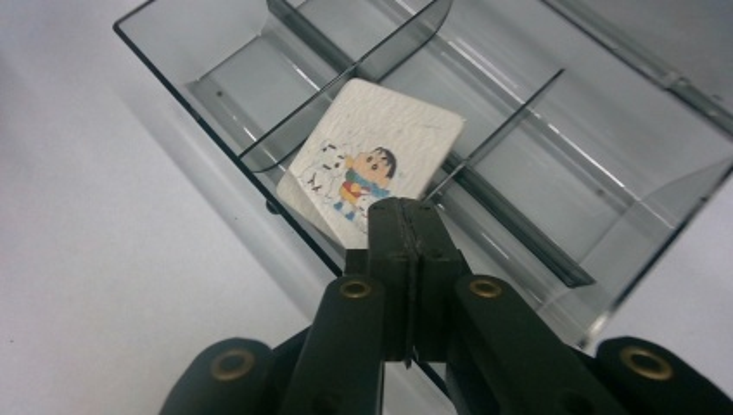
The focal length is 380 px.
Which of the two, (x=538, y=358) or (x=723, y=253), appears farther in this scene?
(x=723, y=253)

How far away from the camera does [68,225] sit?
16.0cm

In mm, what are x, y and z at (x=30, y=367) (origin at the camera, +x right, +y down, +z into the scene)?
(-130, 63, 145)

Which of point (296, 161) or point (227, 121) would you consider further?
point (227, 121)

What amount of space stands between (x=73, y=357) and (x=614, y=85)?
0.259m

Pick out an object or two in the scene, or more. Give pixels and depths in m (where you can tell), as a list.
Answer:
- small square card [372, 159]: 0.132 m
- box [173, 78]

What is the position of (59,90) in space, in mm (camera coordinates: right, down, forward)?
(-146, -55, 178)

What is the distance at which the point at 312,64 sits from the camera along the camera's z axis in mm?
178

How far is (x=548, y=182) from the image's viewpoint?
162mm

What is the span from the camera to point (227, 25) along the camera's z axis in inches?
7.36

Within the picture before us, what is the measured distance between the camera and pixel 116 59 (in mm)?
183

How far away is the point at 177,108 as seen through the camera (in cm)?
17.5

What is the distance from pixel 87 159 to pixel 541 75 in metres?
0.213

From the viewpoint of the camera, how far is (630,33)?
7.16 inches

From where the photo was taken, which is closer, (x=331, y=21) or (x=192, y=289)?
(x=192, y=289)

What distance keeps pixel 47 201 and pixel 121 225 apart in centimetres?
3.7

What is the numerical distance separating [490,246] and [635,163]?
0.076 meters

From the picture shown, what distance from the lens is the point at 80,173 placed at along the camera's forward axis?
167 mm
